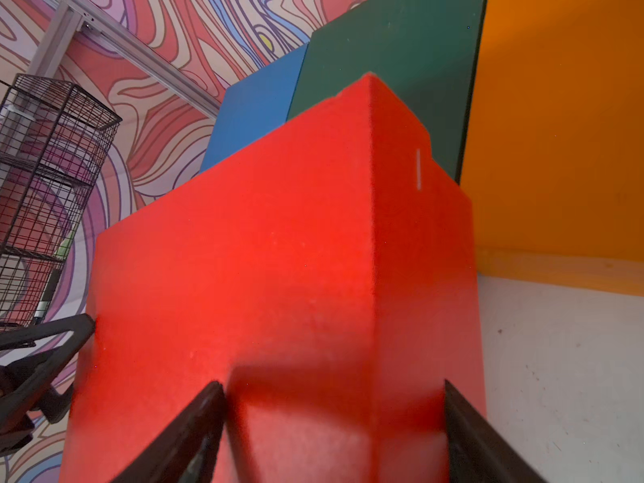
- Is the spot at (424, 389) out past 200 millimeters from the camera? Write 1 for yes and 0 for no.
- 0
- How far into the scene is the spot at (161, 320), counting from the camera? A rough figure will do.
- 145 millimeters
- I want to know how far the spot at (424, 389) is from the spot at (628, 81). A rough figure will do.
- 234 millimeters
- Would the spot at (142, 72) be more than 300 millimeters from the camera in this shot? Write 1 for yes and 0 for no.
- 1
